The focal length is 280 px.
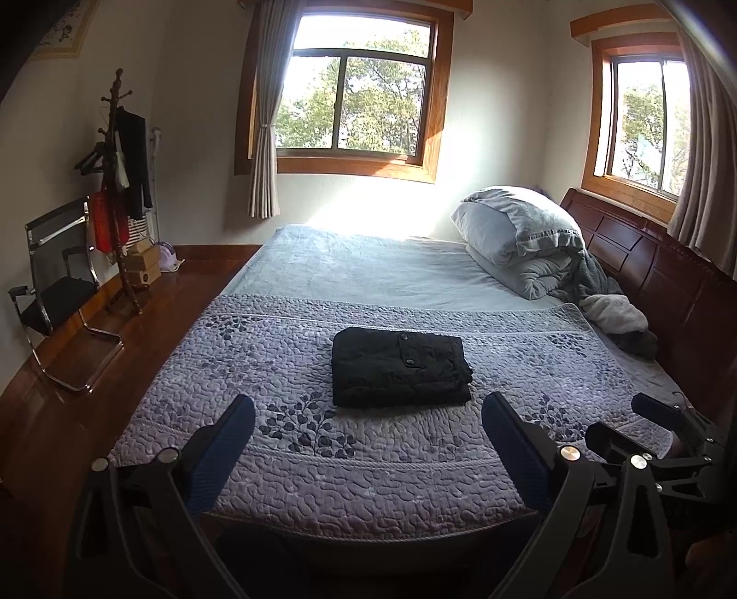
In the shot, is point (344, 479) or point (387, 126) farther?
point (387, 126)

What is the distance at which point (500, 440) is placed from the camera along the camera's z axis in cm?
9.8

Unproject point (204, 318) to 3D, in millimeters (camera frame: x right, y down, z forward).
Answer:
(-541, 19, 821)

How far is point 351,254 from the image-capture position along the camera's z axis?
1434 mm

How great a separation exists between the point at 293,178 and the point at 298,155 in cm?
21.3

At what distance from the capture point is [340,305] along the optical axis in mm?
1004

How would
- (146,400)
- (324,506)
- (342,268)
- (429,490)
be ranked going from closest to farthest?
(324,506), (429,490), (146,400), (342,268)

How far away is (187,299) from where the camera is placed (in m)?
1.784

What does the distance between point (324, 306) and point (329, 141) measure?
1.717m

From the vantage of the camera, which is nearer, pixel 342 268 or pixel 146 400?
pixel 146 400

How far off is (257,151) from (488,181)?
190.5 centimetres

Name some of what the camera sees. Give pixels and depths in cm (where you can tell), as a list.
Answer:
- quilted bedspread (323, 461): 46.9 cm
- wooden headboard (654, 277)

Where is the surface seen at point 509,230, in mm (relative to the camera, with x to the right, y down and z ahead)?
(681, -395, 1203)

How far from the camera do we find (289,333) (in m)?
0.800

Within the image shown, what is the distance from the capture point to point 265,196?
1.960m

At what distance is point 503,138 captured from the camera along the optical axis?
1892 millimetres

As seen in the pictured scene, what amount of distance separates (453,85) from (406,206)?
3.834ft

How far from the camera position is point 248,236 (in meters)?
2.268
